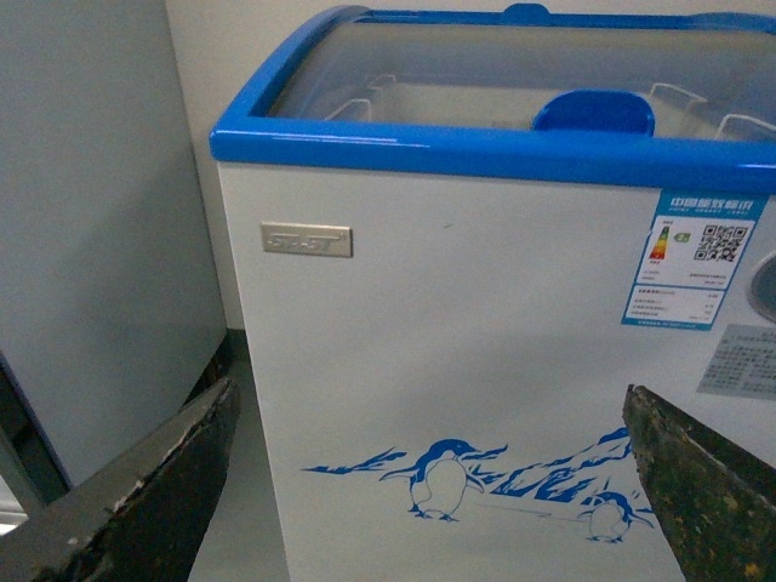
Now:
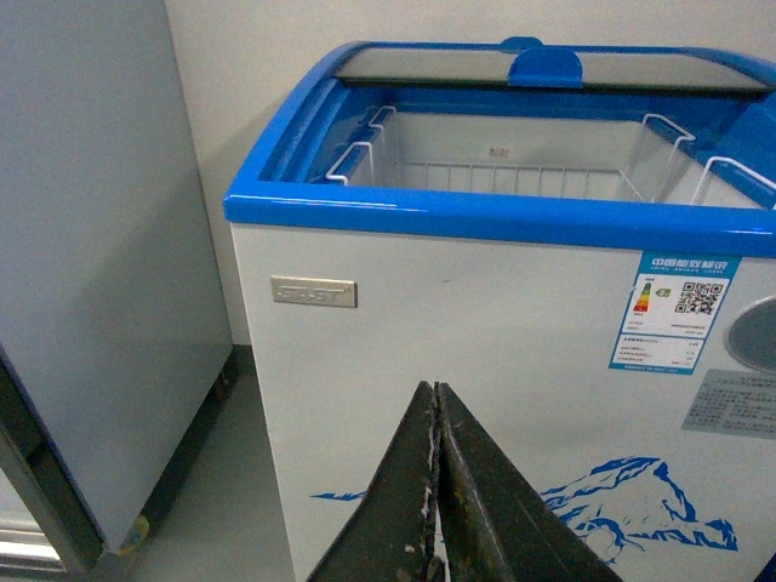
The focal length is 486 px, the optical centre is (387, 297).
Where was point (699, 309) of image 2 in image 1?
[720, 256]
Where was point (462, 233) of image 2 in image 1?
[467, 170]
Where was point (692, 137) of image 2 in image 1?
[705, 100]
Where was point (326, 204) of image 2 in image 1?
[322, 139]
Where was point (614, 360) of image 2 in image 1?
[627, 315]
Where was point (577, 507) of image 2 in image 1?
[584, 480]
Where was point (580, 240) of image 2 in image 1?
[594, 177]
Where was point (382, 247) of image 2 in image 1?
[380, 188]
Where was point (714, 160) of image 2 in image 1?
[730, 118]
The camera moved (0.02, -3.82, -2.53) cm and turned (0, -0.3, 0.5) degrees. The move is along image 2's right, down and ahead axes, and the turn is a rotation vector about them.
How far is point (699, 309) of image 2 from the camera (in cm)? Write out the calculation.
Same point in image 1: (720, 256)
Lens distortion: small
With the camera's turn undone = (720, 256) rotated by (0, 0.3, -0.5) degrees = (723, 253)
Shift in y = 253 − 309 = -56 px
Pixels from centre = 253 − 297 = -44 px
Depth = (focal length × move down − pixels from centre × move ahead) ÷ shift = (486 × (-3.82) − (-44) × (-2.53)) ÷ (-56) = (-1856.52 − 111.32) ÷ (-56) = -1967.84 ÷ (-56) = 35.1 cm
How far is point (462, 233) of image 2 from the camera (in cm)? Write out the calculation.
Same point in image 1: (467, 170)
Lens distortion: small
With the camera's turn undone = (467, 170) rotated by (0, 0.3, -0.5) degrees = (469, 169)
Shift in y = 169 − 233 = -64 px
Pixels from centre = 169 − 297 = -128 px
Depth = (focal length × move down − pixels from centre × move ahead) ÷ shift = (486 × (-3.82) − (-128) × (-2.53)) ÷ (-64) = (-1856.52 − 323.84) ÷ (-64) = -2180.36 ÷ (-64) = 34.1 cm
